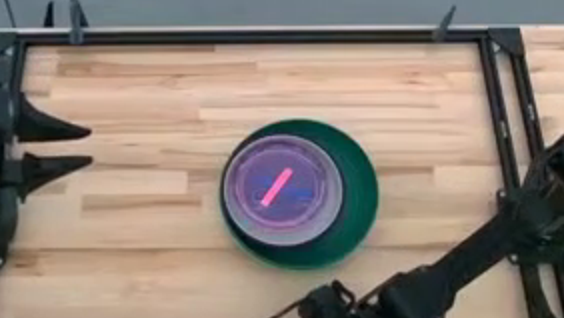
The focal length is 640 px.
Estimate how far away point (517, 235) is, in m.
0.670
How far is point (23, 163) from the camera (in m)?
0.599
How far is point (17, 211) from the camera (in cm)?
56.1
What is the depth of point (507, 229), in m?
0.677
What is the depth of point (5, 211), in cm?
55.7
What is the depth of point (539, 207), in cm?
66.3
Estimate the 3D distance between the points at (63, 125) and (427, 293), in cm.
44.8
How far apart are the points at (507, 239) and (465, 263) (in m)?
0.056
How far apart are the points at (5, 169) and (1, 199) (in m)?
0.035
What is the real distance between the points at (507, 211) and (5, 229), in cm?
50.2
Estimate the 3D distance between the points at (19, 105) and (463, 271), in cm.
50.8
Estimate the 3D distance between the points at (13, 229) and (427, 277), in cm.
45.7
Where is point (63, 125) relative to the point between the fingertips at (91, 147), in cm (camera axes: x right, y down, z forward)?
-2.6, -2.3, -0.9
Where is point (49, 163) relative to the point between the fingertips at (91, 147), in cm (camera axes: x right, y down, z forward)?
-3.1, 1.5, -4.0
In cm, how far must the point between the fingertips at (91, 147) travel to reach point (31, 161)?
7.2
